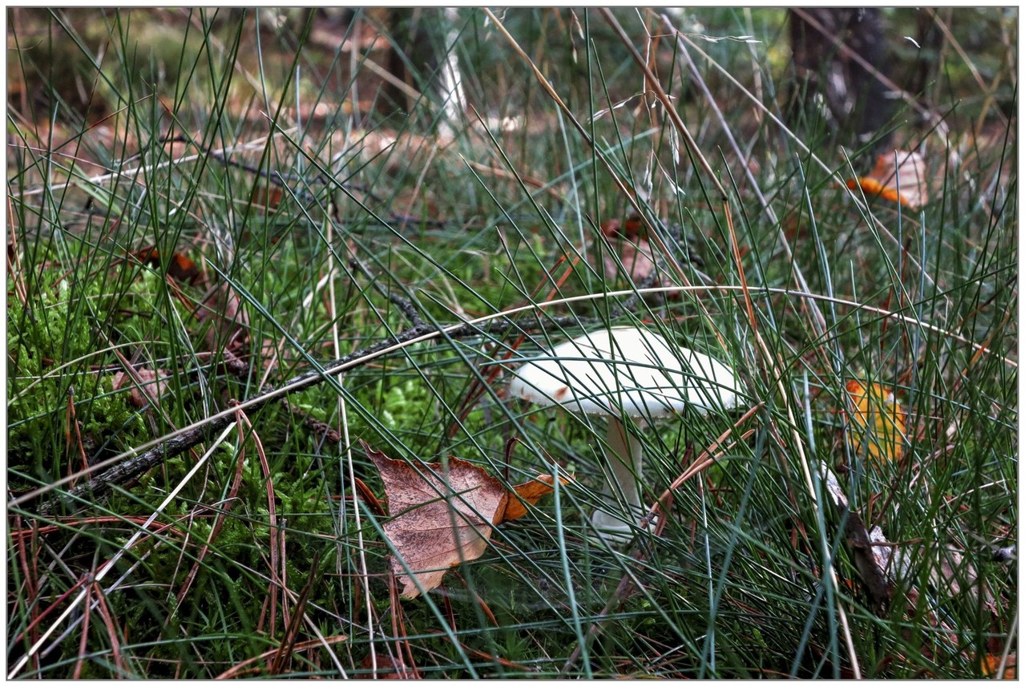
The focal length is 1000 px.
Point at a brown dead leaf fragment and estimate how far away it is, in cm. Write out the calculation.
Location: (436, 516)
Endpoints: (415, 596), (450, 458)
Span in the image = √((450 - 415)² + (596 - 458)²) = 142 px
True span ≈ 3.9 cm
Depth = focal length · true span / span in the image = 1000 · 3.9 / 142 = 27.5 cm
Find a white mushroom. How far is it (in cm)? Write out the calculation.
Location: (624, 393)
Endpoints: (591, 522), (651, 333)
Span in the image = √((651 - 591)² + (522 - 333)²) = 198 px
True span ≈ 5.9 cm
Depth = focal length · true span / span in the image = 1000 · 5.9 / 198 = 29.8 cm
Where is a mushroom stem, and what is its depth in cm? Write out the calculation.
Location: (620, 485)
Endpoints: (617, 542), (618, 418)
Span in the image = √((618 - 617)² + (542 - 418)²) = 124 px
True span ≈ 4.0 cm
Depth = focal length · true span / span in the image = 1000 · 4.0 / 124 = 32.3 cm
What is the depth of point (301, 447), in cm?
33.0
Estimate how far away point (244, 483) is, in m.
0.302
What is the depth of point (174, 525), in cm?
27.3
